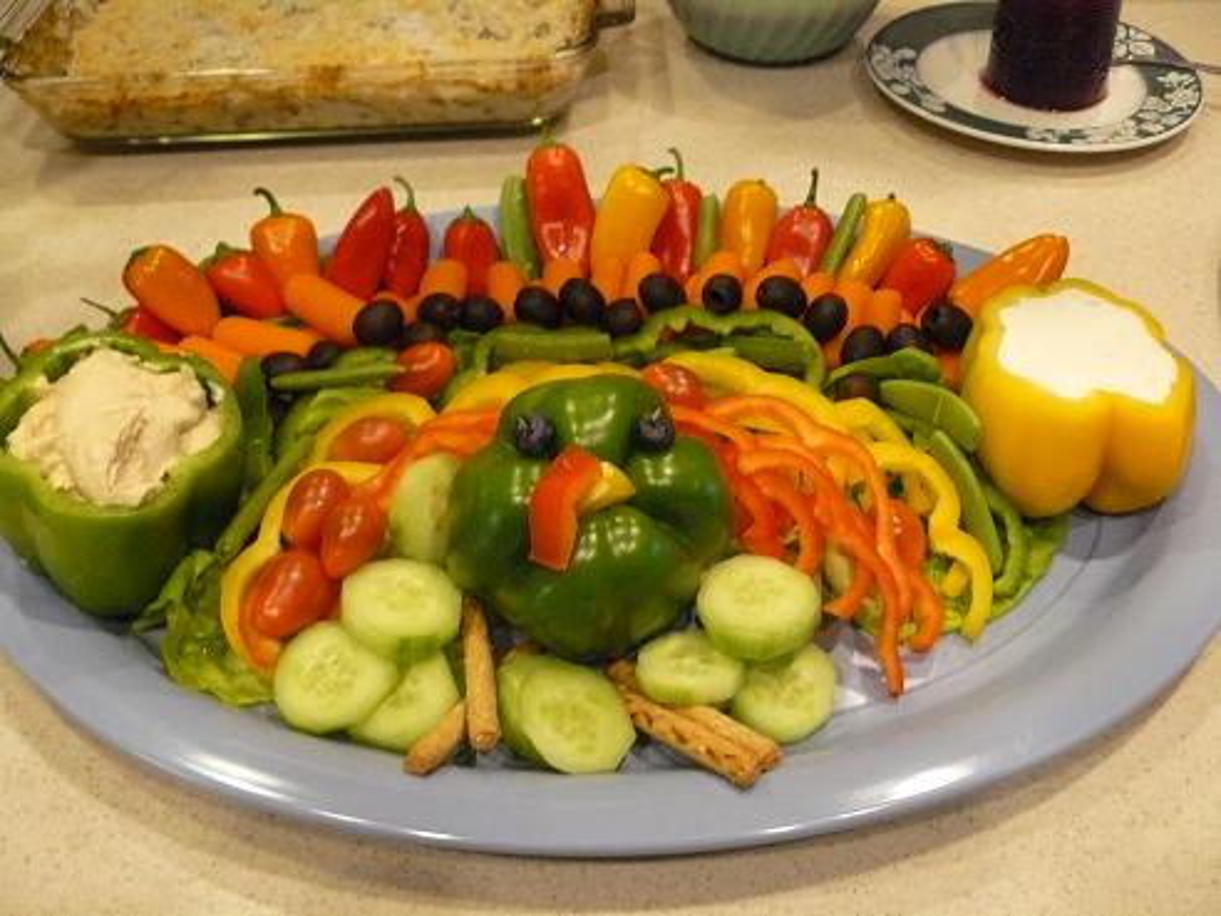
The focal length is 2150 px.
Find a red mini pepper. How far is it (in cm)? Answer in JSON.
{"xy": [678, 224], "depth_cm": 84.6}
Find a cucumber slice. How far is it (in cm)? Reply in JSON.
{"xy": [328, 678], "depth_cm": 66.4}
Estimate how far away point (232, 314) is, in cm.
82.3
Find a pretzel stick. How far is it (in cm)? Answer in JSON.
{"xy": [698, 733], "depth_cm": 65.0}
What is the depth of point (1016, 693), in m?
0.665
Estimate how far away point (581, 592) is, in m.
0.667
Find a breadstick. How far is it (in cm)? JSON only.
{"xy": [480, 678], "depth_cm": 66.8}
